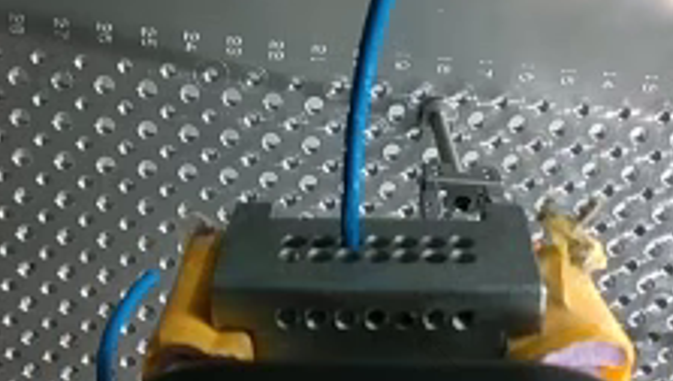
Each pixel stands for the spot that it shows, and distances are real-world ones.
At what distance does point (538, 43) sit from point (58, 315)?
28.4 centimetres

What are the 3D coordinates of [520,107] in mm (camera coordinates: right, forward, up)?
(90, 443, 41)

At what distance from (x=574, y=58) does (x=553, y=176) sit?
0.060 metres

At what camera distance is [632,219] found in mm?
461

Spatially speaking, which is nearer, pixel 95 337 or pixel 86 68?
pixel 86 68

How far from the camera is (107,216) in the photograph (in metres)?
0.468

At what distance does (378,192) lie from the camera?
46.0 centimetres

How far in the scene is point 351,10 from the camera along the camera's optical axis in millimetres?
430

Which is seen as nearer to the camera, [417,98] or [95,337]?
[417,98]

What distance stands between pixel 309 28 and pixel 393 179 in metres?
0.085

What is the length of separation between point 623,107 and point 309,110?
0.154 m

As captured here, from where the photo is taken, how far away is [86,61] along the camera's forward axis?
446 mm

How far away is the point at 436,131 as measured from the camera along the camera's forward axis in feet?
1.366

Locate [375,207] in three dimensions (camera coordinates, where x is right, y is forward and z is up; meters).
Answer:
(0.020, 0.463, -0.008)

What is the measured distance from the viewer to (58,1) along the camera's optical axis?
17.07 inches

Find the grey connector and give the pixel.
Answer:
[372, 273]

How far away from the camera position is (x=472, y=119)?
17.62 inches
